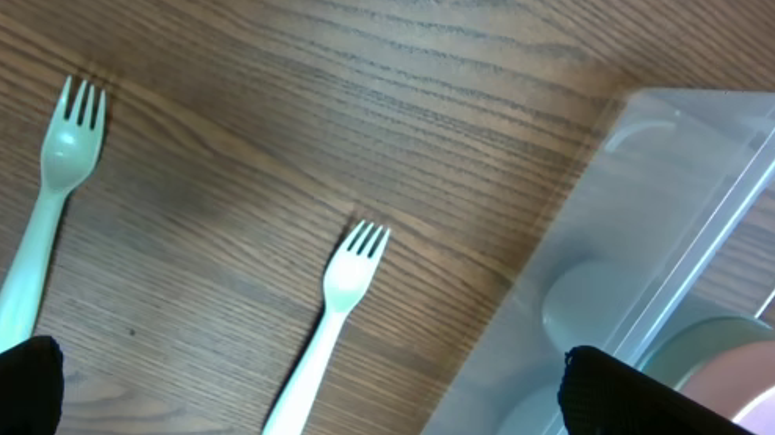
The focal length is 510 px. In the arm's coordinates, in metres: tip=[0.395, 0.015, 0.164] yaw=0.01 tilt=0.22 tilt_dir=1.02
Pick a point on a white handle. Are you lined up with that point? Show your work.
White handle: pixel (287, 418)
Going straight down, the gripper lands at: (274, 157)
Gap right in the picture ≈ 0.006 m
Gap up in the picture ≈ -0.156 m
Picture right, in the arm's axes = (cos(yaw), sin(yaw)) = (cos(0.01), sin(0.01)) = (1.000, 0.010)
Picture up, in the arm's axes = (-sin(yaw), cos(yaw)) = (-0.010, 1.000)
Move = gap right · picture right + gap up · picture up = 0.006 · (1.000, 0.010) + (-0.156) · (-0.010, 1.000) = (0.008, -0.156) m
New position = tip + move = (0.395, 0.015) + (0.008, -0.156) = (0.403, -0.141) m
Length of the move = √(0.008² + (-0.156)²) = 0.156 m
Lined up (within 0.02 m)? 0.156 ≥ 0.02, so no
